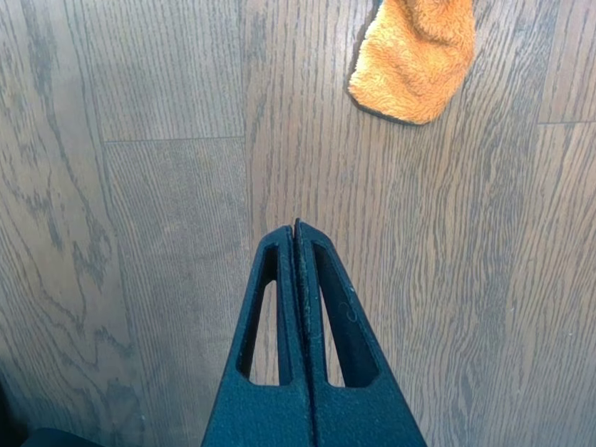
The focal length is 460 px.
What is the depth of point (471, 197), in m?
0.42
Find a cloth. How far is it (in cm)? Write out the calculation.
Location: (415, 58)
Edges: (364, 38), (466, 70)
Size in the image = √((466 − 364)² + (70 − 38)²) = 107 px
Real size ≈ 8.2 cm
Distance from the camera = focal length × real size / size in the image = 460 × 8.2 / 107 = 35.3 cm
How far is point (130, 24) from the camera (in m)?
0.37
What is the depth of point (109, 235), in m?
0.44
